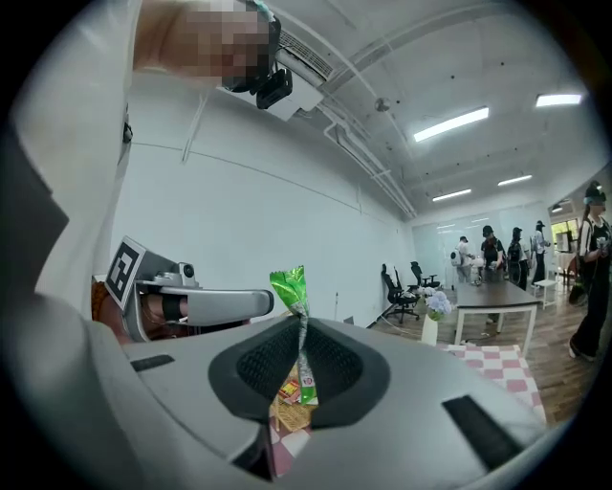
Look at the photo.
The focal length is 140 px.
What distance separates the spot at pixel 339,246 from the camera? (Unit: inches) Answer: 72.6
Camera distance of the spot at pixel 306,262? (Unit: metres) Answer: 1.457
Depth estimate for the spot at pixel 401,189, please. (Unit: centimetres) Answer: 262.7
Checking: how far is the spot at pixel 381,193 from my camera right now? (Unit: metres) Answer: 3.208
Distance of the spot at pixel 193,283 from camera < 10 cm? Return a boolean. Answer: false
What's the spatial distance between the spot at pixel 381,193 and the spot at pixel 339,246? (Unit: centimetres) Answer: 236.8
